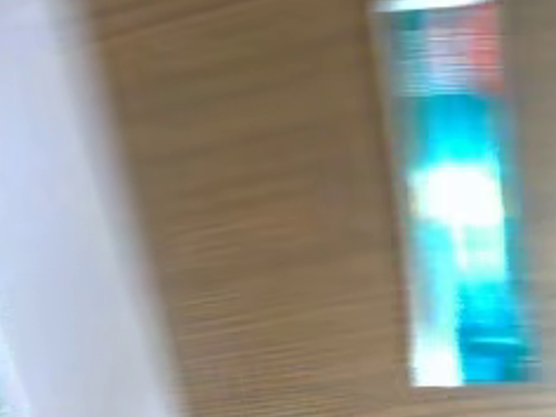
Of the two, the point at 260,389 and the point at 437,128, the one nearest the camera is the point at 437,128.
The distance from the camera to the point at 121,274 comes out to 24.9 cm.
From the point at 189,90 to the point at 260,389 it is 10.6 cm.
